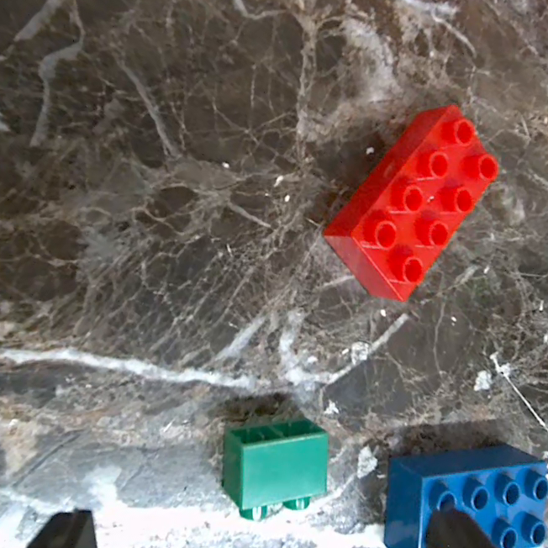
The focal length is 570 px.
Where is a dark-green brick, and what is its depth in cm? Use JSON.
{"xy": [274, 464], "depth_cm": 17.9}
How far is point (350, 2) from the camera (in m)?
0.209
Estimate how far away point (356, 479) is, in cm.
21.1
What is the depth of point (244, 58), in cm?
19.1
